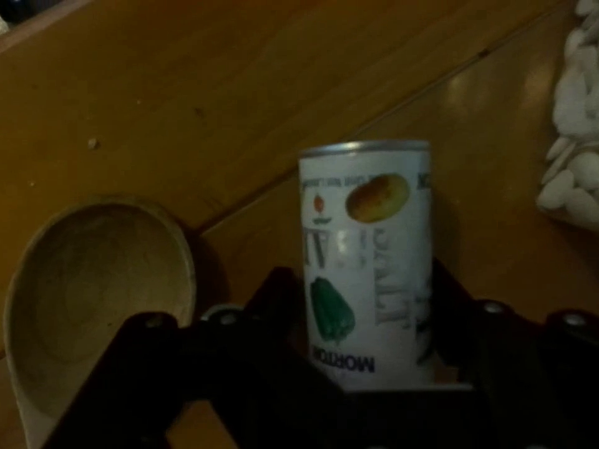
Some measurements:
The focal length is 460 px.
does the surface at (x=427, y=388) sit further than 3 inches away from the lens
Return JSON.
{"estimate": true}
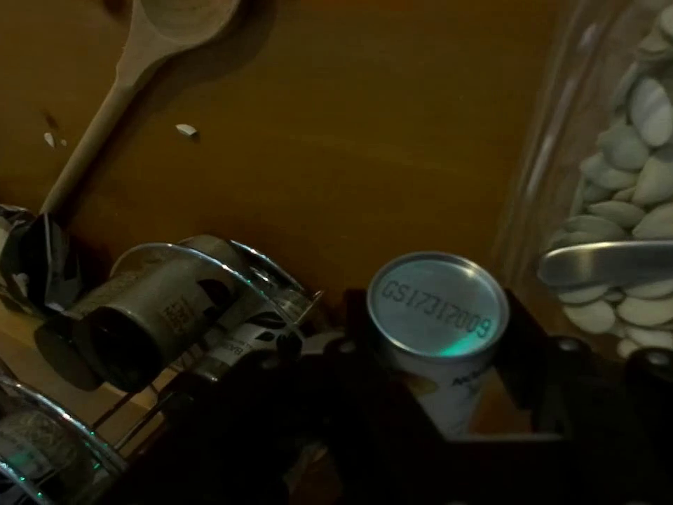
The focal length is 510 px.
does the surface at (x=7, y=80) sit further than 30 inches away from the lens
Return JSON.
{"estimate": false}
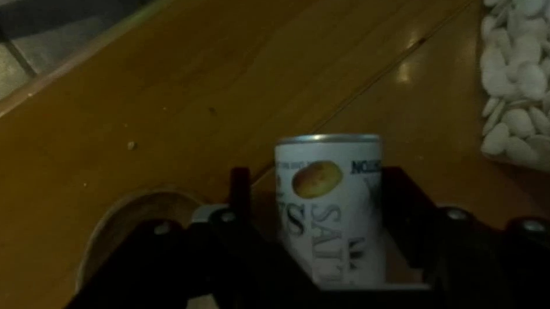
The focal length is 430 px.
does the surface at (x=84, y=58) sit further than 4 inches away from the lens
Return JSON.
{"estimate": true}
